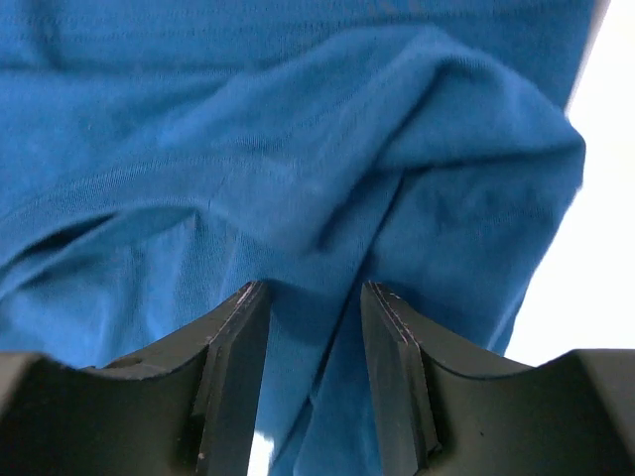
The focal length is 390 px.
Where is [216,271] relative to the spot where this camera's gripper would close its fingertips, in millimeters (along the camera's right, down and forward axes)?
(-41, -6, 17)

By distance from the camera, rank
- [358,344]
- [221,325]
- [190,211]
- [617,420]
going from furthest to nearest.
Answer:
[190,211] > [358,344] > [221,325] > [617,420]

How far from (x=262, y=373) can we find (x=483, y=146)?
106mm

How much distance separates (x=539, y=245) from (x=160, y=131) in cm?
14.6

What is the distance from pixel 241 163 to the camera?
0.140 meters

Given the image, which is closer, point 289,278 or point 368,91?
point 368,91

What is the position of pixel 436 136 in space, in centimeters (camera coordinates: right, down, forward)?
(3.7, -3.0, 11.8)

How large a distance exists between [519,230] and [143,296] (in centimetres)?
15.7

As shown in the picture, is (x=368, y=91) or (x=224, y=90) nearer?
(x=368, y=91)

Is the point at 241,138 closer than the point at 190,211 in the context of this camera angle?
Yes

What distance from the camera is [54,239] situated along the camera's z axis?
0.172 m

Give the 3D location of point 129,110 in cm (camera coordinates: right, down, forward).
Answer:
(-7.5, -5.1, 15.8)

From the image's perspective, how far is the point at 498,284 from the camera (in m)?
0.124

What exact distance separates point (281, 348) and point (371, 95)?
9.5cm

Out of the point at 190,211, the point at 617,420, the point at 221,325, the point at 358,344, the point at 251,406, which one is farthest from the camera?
the point at 190,211

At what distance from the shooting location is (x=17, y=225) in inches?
6.73

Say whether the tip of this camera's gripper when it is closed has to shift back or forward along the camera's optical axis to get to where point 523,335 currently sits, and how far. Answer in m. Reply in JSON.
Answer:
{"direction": "forward", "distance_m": 0.021}

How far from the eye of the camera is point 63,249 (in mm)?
170

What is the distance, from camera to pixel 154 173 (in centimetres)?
15.8

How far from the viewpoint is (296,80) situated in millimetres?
138

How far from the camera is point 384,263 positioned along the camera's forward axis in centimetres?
14.5

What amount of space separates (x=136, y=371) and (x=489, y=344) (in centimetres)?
10.8

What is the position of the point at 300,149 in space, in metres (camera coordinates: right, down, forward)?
(-0.005, -0.029, 0.131)

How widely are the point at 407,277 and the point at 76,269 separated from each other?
0.149 metres

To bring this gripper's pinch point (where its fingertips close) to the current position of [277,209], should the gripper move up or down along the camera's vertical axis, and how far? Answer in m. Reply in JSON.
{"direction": "up", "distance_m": 0.029}

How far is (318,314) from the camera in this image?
14.5 cm

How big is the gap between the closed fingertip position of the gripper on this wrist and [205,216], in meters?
0.057
